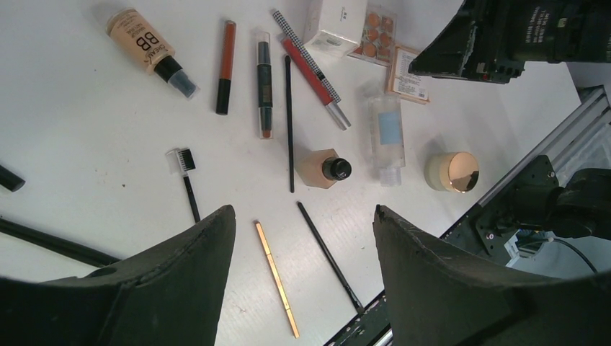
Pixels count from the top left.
1. If the gripper closed right now aiming at the foundation bottle seen at 130,30, on which side of the foundation bottle seen at 130,30, from the camera's view, would the gripper close, left or right?
Right
2. Panning which way, left or right, would carry the foundation bottle seen at 130,30 out of view before it ever reaches the centre?
Right
